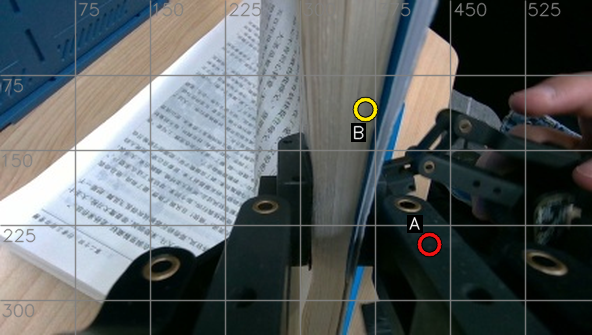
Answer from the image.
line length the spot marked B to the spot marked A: 3.3 centimeters
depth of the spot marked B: 7.0 centimeters
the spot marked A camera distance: 6.4 centimeters
